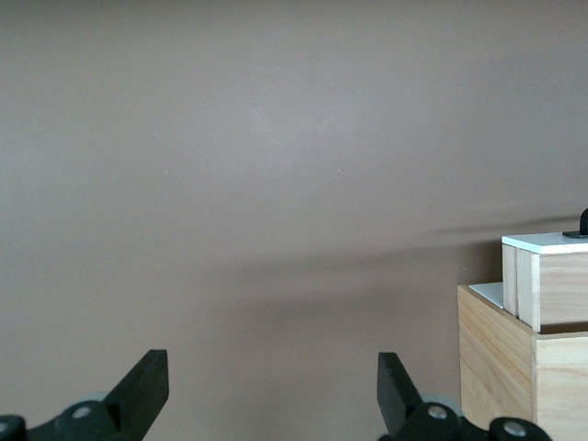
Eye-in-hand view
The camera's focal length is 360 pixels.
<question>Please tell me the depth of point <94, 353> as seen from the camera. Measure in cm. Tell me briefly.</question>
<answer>Measured from the camera, point <94, 353> is 61.5 cm away.</answer>
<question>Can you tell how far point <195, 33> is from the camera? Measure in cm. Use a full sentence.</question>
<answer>From where the picture was taken, point <195, 33> is about 54.0 cm away.</answer>
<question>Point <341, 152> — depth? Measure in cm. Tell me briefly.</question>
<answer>The camera is separated from point <341, 152> by 55.7 cm.</answer>
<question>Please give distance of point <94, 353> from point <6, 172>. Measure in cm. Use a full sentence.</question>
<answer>The real-world distance between point <94, 353> and point <6, 172> is approximately 33.5 cm.</answer>
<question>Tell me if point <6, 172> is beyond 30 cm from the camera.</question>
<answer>Yes.</answer>
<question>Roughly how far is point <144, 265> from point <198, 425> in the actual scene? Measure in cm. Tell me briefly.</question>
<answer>As the crow flies, point <144, 265> to point <198, 425> is 30.1 cm.</answer>
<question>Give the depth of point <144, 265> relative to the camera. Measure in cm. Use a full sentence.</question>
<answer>The distance from the camera to point <144, 265> comes out to 59.1 cm.</answer>
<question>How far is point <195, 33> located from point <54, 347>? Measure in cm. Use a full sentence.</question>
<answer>Measured in 3D, the distance from point <195, 33> to point <54, 347> is 57.8 cm.</answer>
